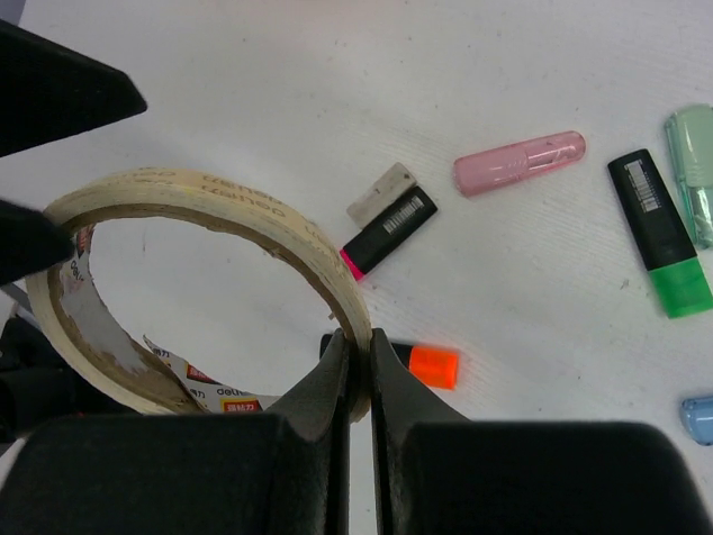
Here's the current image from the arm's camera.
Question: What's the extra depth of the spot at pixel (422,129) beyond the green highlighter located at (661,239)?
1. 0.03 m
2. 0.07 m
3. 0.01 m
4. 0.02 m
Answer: 2

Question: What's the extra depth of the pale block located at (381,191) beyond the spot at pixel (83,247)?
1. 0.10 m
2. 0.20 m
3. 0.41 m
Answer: 2

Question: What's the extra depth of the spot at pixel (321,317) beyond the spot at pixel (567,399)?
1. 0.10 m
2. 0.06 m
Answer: 2

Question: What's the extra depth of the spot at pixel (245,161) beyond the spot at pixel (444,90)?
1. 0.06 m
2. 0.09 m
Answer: 1

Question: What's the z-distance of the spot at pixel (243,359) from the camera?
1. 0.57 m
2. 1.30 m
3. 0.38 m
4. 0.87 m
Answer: 3

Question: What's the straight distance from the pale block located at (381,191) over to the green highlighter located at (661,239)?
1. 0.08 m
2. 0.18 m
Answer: 2

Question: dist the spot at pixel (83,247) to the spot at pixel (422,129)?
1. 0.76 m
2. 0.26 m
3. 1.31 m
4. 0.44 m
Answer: 2

